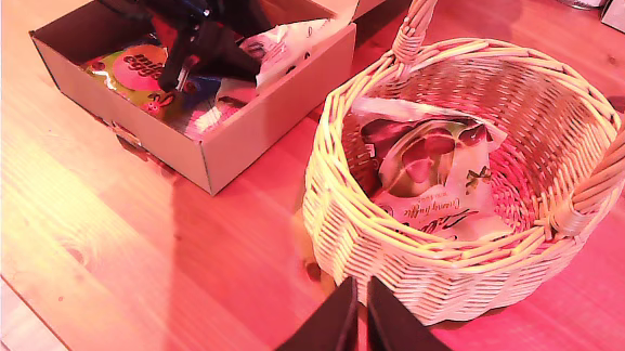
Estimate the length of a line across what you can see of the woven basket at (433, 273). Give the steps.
Real size ≈ 17.6 cm
Edges: (395, 42), (615, 204)
Size in pixels = sqrt((615 - 395)^2 + (204 - 42)^2) = 273 px
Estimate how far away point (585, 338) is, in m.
0.373
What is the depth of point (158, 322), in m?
0.350
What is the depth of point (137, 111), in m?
0.379
